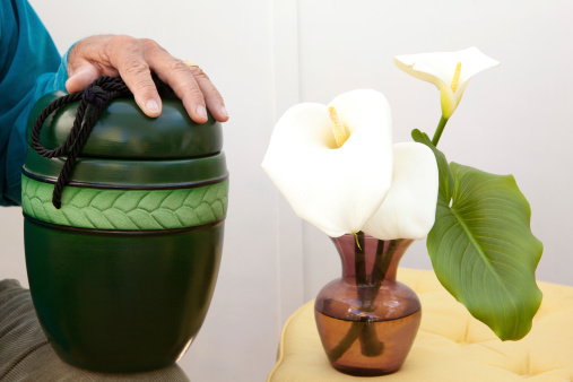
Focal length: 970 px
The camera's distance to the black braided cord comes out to 35.4 inches.
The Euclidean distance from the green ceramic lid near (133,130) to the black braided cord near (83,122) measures 1.9 inches.
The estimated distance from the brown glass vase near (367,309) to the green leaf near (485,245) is 6.1 inches.
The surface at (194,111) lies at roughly 36.6 inches from the camera.
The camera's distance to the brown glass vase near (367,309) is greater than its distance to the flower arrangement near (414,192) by 6.1 inches.
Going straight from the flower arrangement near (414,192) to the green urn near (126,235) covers 10.8 inches.
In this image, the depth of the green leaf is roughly 39.6 inches.
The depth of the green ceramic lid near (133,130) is 35.3 inches.
